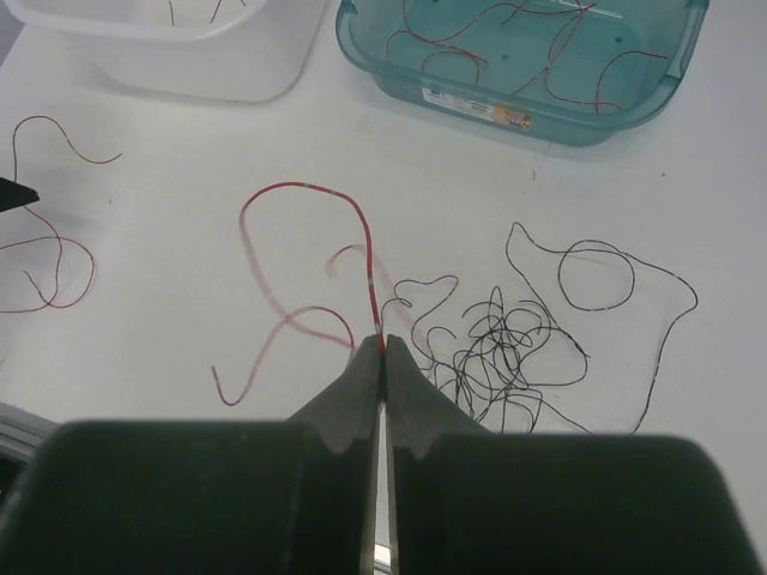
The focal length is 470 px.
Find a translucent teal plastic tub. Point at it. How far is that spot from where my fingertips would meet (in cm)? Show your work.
Where the fingertips would meet: at (380, 349), depth ≈ 14.9 cm
Translucent teal plastic tub: at (568, 72), depth ≈ 55.1 cm
Forward = object depth - fingertip depth = 55.1 - 14.9 = 40.2 cm
Right of the fingertips ≈ 22.0 cm
Down from the fingertips ≈ -28.1 cm
Distance = √(forward² + right² + down²) = √(40.2² + 22.0² + (-28.1)²) = 53.8 cm
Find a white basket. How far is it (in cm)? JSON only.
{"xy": [246, 56], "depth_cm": 51.3}
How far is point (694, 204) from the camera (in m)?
0.49
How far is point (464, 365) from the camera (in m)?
0.48
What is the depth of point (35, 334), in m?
0.56
